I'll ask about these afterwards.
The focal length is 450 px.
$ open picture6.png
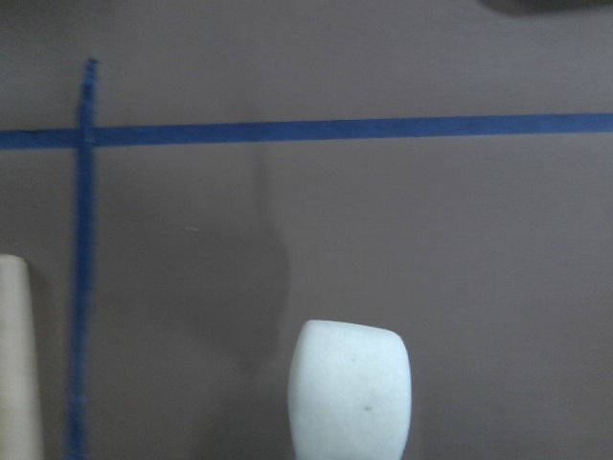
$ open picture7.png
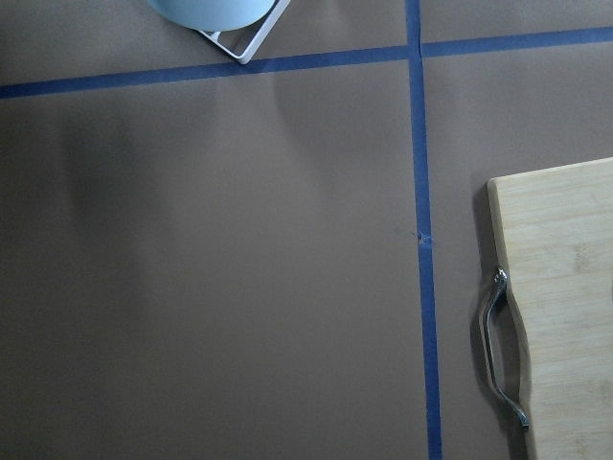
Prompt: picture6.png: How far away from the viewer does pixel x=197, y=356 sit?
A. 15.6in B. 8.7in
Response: B. 8.7in

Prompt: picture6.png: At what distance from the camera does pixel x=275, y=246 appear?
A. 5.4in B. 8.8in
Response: B. 8.8in

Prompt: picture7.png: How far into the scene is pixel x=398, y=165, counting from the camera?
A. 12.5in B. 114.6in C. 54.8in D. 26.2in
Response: A. 12.5in

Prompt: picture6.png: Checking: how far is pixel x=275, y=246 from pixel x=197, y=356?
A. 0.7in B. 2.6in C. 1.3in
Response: B. 2.6in

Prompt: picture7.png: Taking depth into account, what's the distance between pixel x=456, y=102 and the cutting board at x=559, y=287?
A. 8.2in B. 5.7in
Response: B. 5.7in

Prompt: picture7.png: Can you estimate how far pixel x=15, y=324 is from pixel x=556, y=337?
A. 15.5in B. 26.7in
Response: A. 15.5in

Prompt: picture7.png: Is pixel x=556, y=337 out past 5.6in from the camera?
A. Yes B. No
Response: A. Yes

